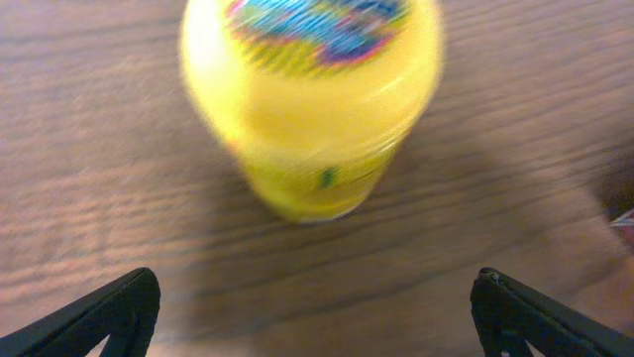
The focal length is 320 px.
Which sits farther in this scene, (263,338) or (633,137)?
(633,137)

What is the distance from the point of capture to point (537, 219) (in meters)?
0.142

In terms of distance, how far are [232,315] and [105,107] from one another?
0.392ft

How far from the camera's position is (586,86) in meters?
0.164

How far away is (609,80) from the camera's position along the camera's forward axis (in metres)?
0.165

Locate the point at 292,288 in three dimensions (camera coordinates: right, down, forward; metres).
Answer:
(-0.009, 0.046, 0.134)

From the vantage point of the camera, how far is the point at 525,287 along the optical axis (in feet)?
0.265

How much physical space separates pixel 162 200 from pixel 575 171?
0.629 feet

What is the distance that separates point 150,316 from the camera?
3.56 inches

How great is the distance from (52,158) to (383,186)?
0.157m

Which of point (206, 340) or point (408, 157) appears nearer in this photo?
point (206, 340)

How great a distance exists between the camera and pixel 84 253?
0.138m

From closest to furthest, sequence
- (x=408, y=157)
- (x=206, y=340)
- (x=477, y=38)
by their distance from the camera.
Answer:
(x=206, y=340) → (x=408, y=157) → (x=477, y=38)

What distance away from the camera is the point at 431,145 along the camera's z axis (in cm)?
15.4

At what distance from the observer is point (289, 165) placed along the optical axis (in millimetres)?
69

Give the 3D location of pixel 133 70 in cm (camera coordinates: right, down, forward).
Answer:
(-9.4, -5.5, 16.6)

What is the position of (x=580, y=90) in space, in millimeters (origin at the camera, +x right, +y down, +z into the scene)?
(136, -44, 163)

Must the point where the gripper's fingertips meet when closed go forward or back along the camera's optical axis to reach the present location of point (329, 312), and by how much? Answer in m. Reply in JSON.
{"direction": "forward", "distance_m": 0.036}

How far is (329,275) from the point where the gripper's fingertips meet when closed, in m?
0.041

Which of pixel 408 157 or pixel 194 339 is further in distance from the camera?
pixel 408 157

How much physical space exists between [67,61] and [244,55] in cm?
16.5

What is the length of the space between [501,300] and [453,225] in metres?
0.061

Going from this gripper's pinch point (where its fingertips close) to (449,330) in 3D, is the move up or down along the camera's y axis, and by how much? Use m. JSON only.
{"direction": "down", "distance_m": 0.027}

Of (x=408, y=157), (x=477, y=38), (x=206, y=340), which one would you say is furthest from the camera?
(x=477, y=38)

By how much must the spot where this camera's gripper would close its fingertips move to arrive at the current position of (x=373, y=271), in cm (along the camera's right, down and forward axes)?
(2.5, 0.5, 4.1)

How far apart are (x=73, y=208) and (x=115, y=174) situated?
0.075 feet

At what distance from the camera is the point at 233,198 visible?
145mm
